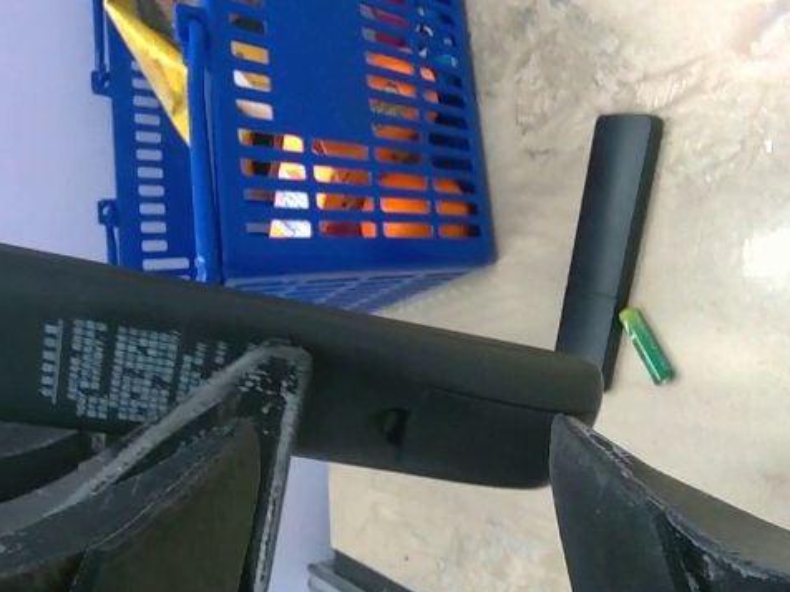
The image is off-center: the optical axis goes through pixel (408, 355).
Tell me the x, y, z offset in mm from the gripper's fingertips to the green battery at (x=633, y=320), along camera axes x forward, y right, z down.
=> [190, 119, -36]
